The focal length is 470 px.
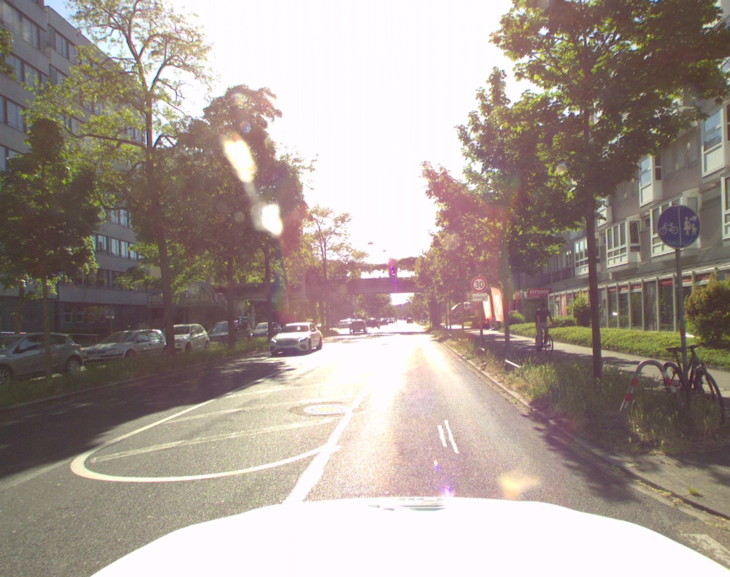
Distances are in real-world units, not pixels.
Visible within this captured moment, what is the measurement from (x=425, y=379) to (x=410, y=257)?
44.9 m

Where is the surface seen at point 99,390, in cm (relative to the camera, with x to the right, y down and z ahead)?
(-674, 260, 1250)

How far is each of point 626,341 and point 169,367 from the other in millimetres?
15526

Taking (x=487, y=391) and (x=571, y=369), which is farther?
(x=487, y=391)

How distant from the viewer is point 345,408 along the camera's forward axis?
26.7 ft

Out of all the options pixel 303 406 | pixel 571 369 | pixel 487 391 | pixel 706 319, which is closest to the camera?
pixel 303 406

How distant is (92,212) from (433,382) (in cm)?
1028

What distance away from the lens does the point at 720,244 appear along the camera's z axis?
18449 millimetres

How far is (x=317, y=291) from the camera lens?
1789 inches

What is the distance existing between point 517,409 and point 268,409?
4299 mm

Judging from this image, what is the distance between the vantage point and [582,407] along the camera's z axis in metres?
6.17

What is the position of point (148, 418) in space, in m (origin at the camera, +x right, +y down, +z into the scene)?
(-3.63, 2.20, 8.16)

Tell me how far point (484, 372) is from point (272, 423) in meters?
7.57

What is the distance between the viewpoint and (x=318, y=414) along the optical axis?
7715 millimetres

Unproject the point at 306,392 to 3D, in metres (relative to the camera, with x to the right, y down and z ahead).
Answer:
(-1.21, 2.20, 10.08)

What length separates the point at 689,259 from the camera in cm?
2045

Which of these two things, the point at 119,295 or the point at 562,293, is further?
the point at 119,295

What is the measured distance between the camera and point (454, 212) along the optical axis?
13.5 meters

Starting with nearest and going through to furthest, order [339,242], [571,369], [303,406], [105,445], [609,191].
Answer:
1. [105,445]
2. [609,191]
3. [303,406]
4. [571,369]
5. [339,242]

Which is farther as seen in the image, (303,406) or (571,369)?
(571,369)

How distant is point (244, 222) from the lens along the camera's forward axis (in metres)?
22.4

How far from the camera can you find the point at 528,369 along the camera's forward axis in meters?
11.3

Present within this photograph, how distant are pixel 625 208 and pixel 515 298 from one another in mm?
17115
